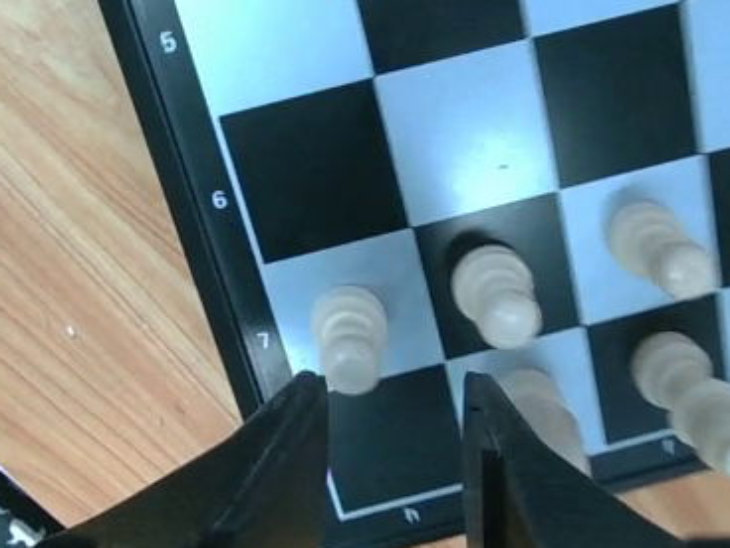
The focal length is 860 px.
In this image, the depth of the surface at x=326, y=326 is roughly 0.18 meters.
The surface at x=356, y=227 sits 0.18 meters from the camera.
Relative to the camera, the surface at x=548, y=271 sits at a depth of 0.18 meters.
Out of the surface at x=0, y=467 and the surface at x=320, y=497, closest to the camera is the surface at x=320, y=497.
